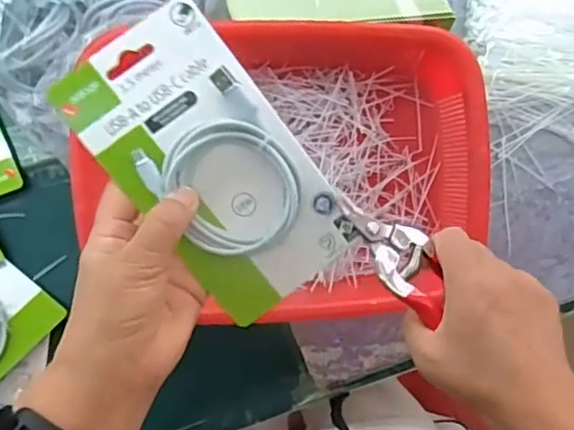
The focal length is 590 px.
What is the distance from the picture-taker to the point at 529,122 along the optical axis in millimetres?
570

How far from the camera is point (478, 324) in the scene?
1.081ft

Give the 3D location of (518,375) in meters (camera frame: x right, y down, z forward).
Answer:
(0.131, 0.091, 0.314)

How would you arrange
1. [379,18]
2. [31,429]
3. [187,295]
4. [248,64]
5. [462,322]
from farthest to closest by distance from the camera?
[248,64]
[379,18]
[187,295]
[462,322]
[31,429]

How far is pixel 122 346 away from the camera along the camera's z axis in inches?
12.76

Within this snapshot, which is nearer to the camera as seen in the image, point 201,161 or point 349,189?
point 201,161

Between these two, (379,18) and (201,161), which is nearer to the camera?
(201,161)

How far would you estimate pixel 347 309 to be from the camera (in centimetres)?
50.4

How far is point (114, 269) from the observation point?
339 mm

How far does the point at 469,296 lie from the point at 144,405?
0.196m

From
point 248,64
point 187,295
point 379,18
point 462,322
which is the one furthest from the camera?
point 248,64

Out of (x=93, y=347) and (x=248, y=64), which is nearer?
(x=93, y=347)

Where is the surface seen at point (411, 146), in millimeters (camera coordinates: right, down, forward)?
(122, -66, 563)

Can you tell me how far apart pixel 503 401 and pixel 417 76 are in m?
0.341

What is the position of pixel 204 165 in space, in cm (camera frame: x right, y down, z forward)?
(-4.7, -3.0, 37.2)

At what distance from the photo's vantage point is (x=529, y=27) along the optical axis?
56.1 centimetres

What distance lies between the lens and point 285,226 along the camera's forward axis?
364 millimetres

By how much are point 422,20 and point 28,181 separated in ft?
1.264

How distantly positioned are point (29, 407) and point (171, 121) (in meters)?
0.170

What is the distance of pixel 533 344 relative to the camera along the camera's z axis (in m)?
0.324

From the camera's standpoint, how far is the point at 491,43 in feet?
1.859

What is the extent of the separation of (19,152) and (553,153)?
51.4 cm

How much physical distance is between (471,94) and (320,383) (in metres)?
0.309
